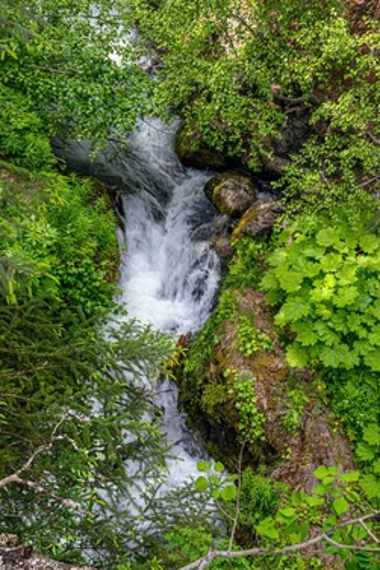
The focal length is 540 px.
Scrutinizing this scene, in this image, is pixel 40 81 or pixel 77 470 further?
pixel 40 81

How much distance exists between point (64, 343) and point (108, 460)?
1263mm

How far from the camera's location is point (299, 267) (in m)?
7.43

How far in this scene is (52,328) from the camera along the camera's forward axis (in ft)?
17.6

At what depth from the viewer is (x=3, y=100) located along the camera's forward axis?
26.1ft

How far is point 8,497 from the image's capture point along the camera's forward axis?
4296 mm

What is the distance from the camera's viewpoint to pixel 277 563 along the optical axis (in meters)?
6.17

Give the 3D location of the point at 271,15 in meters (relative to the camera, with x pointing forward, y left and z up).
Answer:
(8.72, -1.30, 4.24)

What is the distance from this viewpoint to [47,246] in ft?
22.1

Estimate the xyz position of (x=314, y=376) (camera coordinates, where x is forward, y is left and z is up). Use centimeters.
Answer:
(736, -173, -128)

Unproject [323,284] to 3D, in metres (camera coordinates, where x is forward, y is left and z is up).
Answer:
(7.23, -1.81, 0.00)

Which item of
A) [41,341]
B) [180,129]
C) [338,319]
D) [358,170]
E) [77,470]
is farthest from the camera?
[180,129]

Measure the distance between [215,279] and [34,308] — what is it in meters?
4.16

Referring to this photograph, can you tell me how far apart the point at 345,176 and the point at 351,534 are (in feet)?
20.4

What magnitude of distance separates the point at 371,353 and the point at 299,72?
14.0 ft

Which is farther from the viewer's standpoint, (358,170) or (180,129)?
(180,129)

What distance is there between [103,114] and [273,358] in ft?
14.1

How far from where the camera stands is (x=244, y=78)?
8.96m

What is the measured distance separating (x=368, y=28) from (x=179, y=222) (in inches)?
178

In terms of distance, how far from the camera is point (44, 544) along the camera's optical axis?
402 centimetres

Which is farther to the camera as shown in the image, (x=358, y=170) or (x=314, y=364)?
(x=358, y=170)

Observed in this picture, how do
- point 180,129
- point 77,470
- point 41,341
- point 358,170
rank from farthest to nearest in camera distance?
point 180,129 > point 358,170 > point 41,341 > point 77,470

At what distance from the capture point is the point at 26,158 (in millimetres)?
7795
